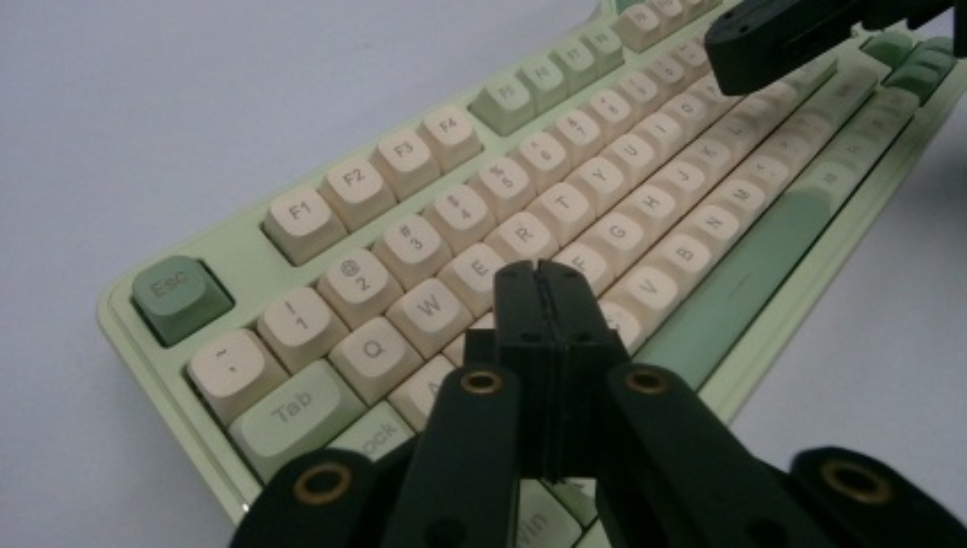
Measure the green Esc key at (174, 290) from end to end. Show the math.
True span: about 2.0 cm
Endpoints: (156, 262), (199, 327)
Span in the image = sqrt((199 - 156)^2 + (327 - 262)^2) = 78 px
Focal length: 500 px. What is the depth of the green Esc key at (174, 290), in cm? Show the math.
Distance from the camera = focal length * true span / span in the image = 500 * 2.0 / 78 = 12.8 cm
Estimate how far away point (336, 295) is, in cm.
13.3
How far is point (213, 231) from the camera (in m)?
0.145
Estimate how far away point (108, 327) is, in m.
0.128
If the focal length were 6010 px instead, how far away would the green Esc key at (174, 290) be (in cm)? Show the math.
Distance from the camera = focal length * true span / span in the image = 6010 * 2.0 / 78 = 154.1 cm
